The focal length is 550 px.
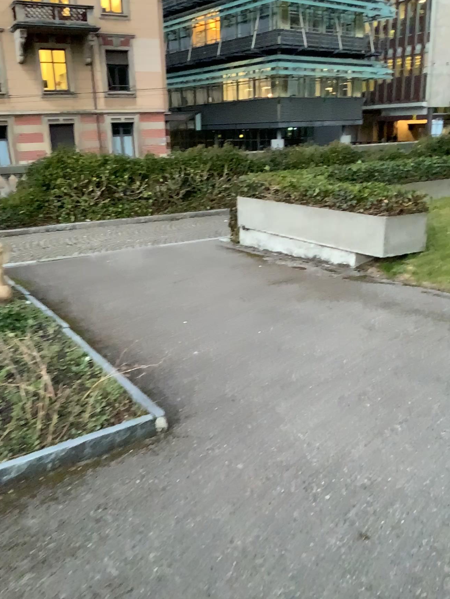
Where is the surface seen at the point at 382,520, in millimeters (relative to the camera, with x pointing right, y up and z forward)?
(589, -829, 2061)

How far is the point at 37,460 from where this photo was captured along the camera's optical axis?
2419mm

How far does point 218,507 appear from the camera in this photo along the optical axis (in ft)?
7.07

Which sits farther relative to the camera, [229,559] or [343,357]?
[343,357]

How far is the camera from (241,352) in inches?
147

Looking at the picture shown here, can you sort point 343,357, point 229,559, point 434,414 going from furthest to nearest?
point 343,357
point 434,414
point 229,559

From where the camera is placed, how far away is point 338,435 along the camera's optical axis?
2636mm

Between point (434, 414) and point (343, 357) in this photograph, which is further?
point (343, 357)

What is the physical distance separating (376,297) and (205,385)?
82.3 inches

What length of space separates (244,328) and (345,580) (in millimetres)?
2481

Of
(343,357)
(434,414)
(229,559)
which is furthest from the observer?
(343,357)

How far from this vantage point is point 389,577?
1.81 meters

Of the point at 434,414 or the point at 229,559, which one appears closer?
the point at 229,559

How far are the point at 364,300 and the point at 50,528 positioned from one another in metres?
3.28

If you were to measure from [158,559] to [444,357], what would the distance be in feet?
7.57

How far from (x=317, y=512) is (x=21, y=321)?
2.81 meters

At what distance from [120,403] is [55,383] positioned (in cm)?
50

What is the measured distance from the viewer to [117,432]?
257cm

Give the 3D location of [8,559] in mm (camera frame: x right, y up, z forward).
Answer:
(-763, -918, 1935)

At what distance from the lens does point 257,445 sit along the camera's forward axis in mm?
2577

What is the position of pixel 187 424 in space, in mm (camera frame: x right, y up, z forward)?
(-190, -638, 2797)

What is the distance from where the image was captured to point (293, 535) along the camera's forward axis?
1991mm

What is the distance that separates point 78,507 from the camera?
2.19 meters
